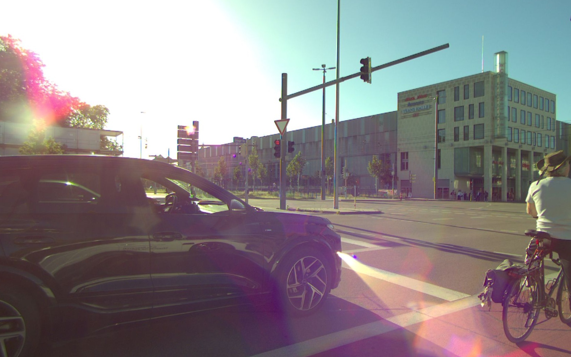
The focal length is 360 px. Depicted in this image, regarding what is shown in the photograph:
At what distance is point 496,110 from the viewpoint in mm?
61636

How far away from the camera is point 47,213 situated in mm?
2630

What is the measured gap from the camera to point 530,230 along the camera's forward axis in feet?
11.9

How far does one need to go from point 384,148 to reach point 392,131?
394 centimetres

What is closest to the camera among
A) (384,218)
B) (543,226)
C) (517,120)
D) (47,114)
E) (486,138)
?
(543,226)

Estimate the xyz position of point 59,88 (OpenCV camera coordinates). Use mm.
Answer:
(-40006, -15232, 61029)

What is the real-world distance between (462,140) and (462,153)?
2182 millimetres

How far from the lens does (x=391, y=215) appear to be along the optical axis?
15.8m

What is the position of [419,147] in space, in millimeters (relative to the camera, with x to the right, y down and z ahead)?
(26027, -5794, 71486)

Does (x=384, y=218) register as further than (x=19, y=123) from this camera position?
No

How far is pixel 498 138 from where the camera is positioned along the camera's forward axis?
64.4 metres

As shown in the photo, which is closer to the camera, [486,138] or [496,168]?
[486,138]

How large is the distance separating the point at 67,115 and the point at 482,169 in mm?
71537

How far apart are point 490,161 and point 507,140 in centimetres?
505

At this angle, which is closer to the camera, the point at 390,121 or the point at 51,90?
the point at 51,90

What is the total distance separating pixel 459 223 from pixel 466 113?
192 ft

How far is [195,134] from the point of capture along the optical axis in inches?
1296

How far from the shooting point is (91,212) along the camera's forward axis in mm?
2846

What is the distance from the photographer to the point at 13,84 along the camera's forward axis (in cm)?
4503

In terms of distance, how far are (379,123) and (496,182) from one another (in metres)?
25.9

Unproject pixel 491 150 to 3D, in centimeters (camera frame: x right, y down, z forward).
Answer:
(3868, -496, 6963)

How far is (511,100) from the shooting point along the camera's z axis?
67310 mm

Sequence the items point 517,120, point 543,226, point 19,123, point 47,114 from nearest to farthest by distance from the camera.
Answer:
point 543,226, point 19,123, point 47,114, point 517,120
